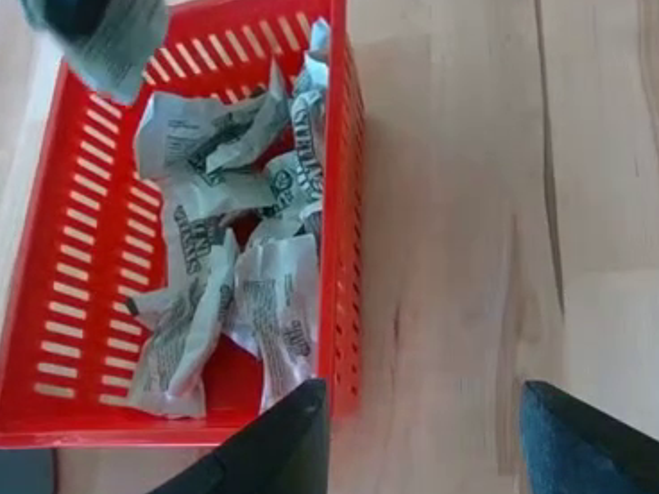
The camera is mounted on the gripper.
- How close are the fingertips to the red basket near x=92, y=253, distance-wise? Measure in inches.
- About 6.2 in.
